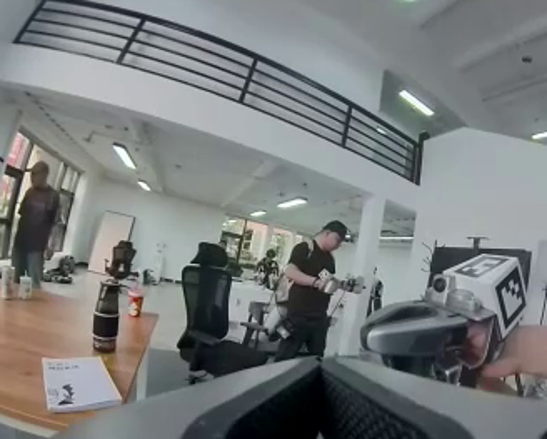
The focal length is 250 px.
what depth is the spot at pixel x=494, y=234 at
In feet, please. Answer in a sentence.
Looking through the camera, the spot at pixel x=494, y=234 is about 7.9 feet away.
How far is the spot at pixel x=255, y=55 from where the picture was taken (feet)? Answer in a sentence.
The z-distance from the camera to the spot at pixel x=255, y=55 is 10.1 feet.
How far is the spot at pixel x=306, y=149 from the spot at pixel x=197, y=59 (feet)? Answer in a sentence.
The distance from the spot at pixel x=306, y=149 to the spot at pixel x=197, y=59 is 5.9 feet.
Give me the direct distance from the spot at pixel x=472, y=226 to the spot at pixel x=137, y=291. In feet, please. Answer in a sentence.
The distance of the spot at pixel x=472, y=226 from the spot at pixel x=137, y=291 is about 12.1 feet.
